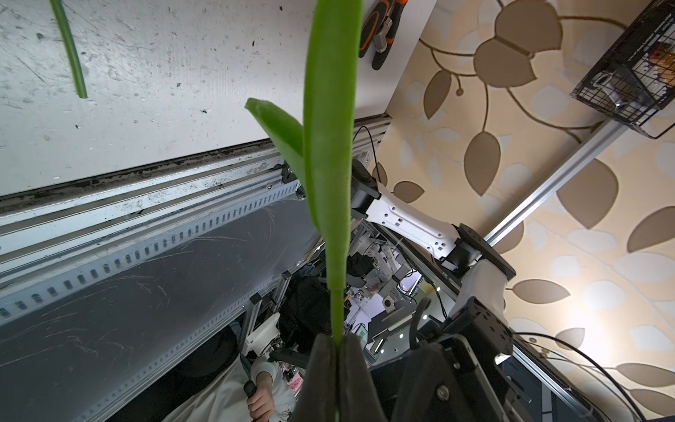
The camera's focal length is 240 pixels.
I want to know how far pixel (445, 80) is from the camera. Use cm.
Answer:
61.1cm
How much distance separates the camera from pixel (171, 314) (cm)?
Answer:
45.9cm
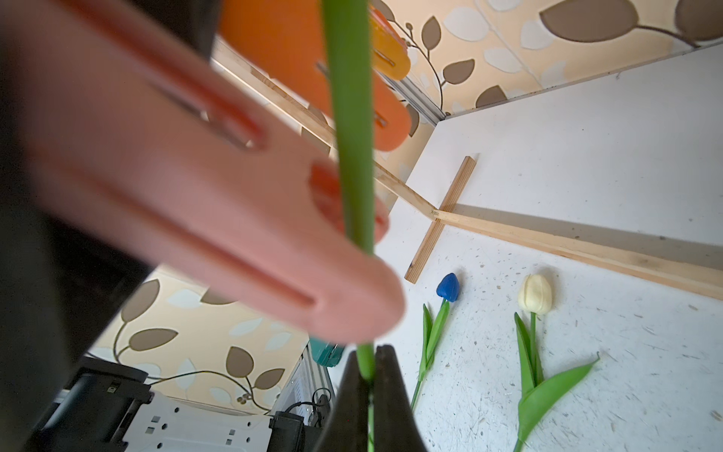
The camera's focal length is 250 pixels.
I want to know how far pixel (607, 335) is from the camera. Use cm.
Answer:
24.9cm
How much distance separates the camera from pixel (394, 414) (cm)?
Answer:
6.8cm
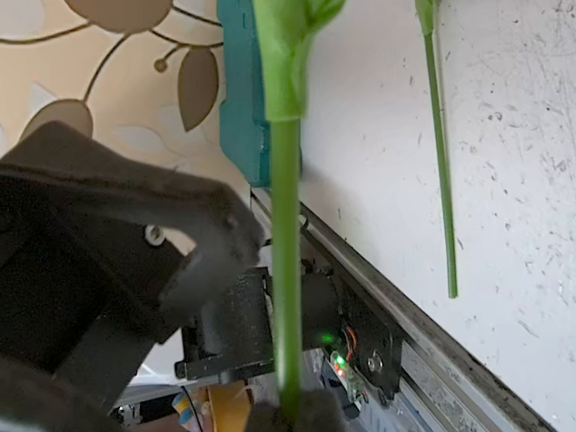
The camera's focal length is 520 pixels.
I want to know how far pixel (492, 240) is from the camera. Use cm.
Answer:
30.9cm
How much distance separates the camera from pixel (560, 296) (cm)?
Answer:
27.0cm
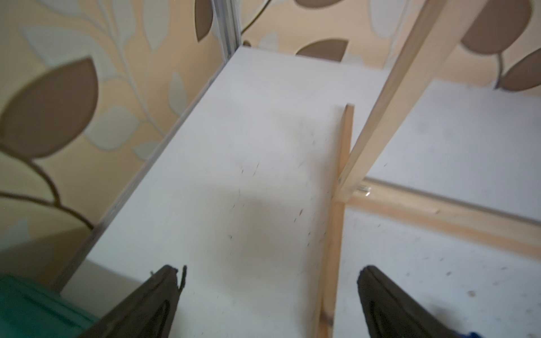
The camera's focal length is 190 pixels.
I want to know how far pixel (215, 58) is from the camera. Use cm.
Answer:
39.1cm
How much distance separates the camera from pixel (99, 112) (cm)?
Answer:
22.1cm
